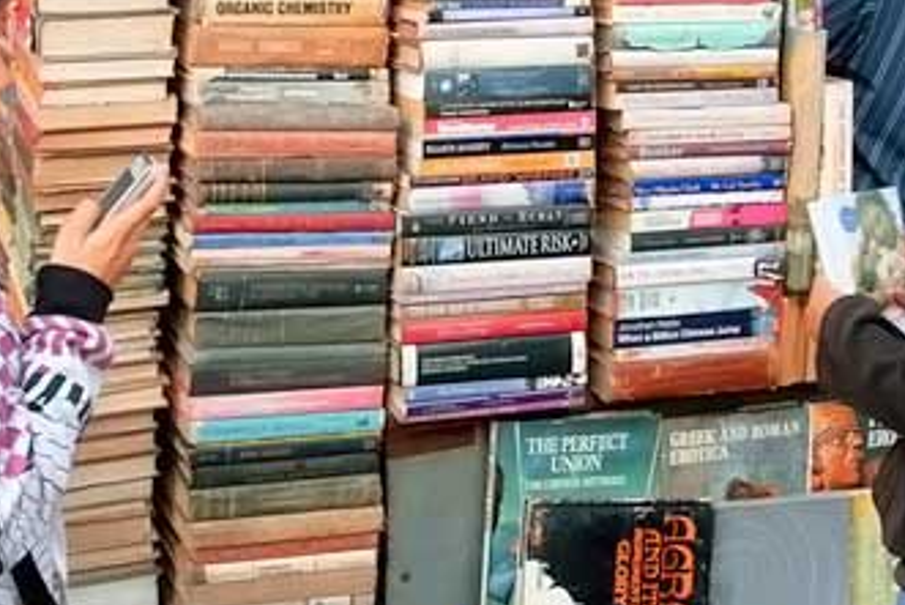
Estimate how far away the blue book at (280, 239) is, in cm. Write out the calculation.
Opposite edges: (192, 240), (393, 236)
True size: about 32.1 cm
Apparent size = sqrt((393 - 192)^2 + (240 - 236)^2) = 201 px
Focal length: about 1540 px
Distance from the camera = focal length * true size / apparent size = 1540 * 32.1 / 201 = 245.9 cm
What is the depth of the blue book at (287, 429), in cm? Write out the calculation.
Opposite edges: (190, 431), (383, 423)
True size: about 31.2 cm
Apparent size = sqrt((383 - 190)^2 + (431 - 423)^2) = 193 px
Distance from the camera = focal length * true size / apparent size = 1540 * 31.2 / 193 = 249.0 cm
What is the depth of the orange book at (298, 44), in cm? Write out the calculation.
Opposite edges: (182, 46), (389, 48)
True size: about 32.8 cm
Apparent size = sqrt((389 - 182)^2 + (48 - 46)^2) = 207 px
Distance from the camera = focal length * true size / apparent size = 1540 * 32.8 / 207 = 244.0 cm
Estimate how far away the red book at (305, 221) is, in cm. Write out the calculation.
Opposite edges: (192, 225), (394, 221)
True size: about 32.2 cm
Apparent size = sqrt((394 - 192)^2 + (225 - 221)^2) = 202 px
Distance from the camera = focal length * true size / apparent size = 1540 * 32.2 / 202 = 245.5 cm
